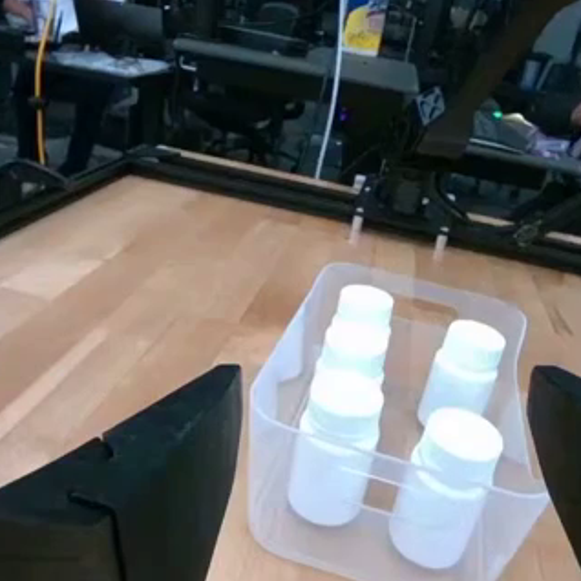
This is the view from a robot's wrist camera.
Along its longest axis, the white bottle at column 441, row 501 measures 7.3 cm.
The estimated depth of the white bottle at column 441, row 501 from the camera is 24.6 cm.
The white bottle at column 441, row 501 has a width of 3.3 cm.
